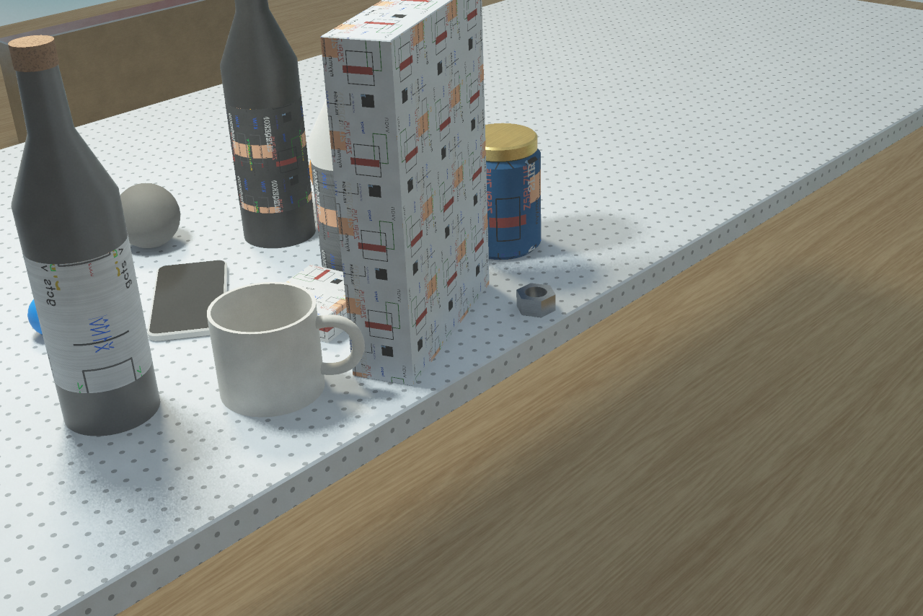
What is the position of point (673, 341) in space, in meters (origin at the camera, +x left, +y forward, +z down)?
(-0.479, 2.539, 0.076)

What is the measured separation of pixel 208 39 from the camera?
149.63 inches

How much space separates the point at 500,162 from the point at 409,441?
1237mm

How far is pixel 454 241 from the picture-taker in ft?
3.183

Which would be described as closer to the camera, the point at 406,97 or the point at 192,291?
the point at 406,97

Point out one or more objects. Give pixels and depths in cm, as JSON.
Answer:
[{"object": "phone", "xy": [185, 299], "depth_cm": 105.7}, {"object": "jar", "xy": [513, 190], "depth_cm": 108.5}]

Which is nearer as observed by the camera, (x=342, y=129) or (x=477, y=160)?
(x=342, y=129)

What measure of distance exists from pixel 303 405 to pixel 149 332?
0.192 m

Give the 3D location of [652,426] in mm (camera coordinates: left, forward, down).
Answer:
(-381, 2251, 237)

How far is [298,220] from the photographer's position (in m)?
1.163

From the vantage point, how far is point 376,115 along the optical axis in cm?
81.9

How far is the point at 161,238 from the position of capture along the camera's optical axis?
115.6cm

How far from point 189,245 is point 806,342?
5.595 ft

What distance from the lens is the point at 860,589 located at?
1.829m

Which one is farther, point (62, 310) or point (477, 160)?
point (477, 160)

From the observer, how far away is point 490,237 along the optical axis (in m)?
1.109

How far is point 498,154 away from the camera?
3.506ft

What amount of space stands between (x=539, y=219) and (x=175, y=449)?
1.454ft
